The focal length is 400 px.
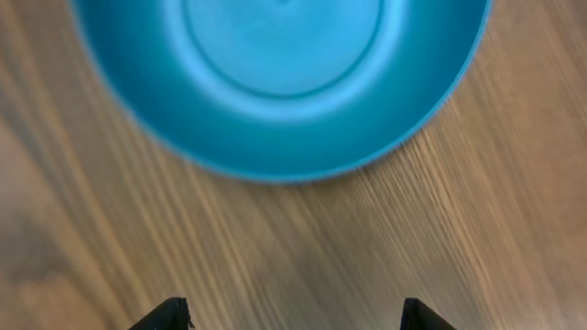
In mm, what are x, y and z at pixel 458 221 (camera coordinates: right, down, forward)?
(105, 36, 251)

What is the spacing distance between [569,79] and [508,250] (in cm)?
11.1

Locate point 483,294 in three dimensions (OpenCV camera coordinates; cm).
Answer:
(12.4, 8.5, 25.7)

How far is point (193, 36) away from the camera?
23.9 cm

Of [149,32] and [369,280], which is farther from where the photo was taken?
[369,280]

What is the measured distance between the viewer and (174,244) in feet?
0.840

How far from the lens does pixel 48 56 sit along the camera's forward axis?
242 millimetres

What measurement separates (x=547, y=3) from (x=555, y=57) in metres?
0.032

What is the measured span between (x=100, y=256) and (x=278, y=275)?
0.116 metres

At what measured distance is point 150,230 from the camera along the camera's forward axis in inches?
10.04

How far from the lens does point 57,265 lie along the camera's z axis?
0.259m

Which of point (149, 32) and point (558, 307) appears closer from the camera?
point (149, 32)

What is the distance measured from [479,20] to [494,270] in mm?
157

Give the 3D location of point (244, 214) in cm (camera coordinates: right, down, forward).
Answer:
(-3.1, 3.2, 25.3)

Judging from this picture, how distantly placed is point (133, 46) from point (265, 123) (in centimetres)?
8.4

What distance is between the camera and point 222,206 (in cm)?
25.2

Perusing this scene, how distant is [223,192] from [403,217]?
0.375 ft

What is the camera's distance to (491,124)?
24.3cm

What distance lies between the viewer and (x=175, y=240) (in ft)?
0.839

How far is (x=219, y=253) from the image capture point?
0.841 feet
